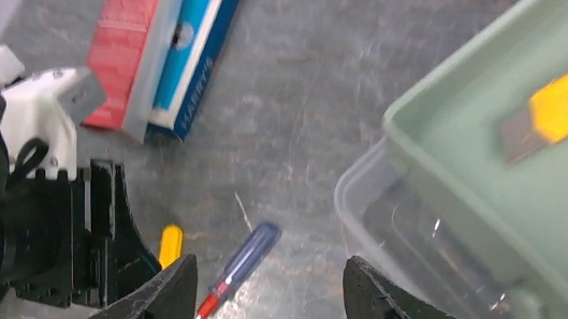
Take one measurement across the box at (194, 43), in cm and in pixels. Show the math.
Actual size: about 4.4 cm
Endpoints: (175, 38), (219, 51)
Size in pixels = sqrt((219 - 175)^2 + (51 - 38)^2) = 46 px
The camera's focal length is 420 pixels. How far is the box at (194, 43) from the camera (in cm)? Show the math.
Depth = focal length * actual size / size in pixels = 420 * 4.4 / 46 = 40.2 cm
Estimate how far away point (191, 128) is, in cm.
42.4
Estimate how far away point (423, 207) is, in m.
0.372
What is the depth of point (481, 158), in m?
0.184
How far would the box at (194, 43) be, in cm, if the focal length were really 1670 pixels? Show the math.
Depth = focal length * actual size / size in pixels = 1670 * 4.4 / 46 = 159.7 cm
